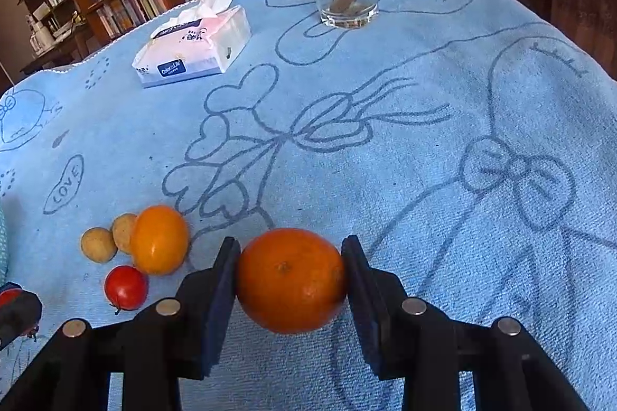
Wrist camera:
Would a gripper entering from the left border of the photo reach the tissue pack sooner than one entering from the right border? Yes
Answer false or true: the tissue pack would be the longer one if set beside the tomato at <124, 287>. True
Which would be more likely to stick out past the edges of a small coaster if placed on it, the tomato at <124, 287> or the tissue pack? The tissue pack
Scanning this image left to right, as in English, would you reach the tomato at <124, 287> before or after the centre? Before
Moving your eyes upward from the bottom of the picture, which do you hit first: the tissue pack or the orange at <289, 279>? The orange
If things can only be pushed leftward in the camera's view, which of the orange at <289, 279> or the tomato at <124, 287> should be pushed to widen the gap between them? The tomato
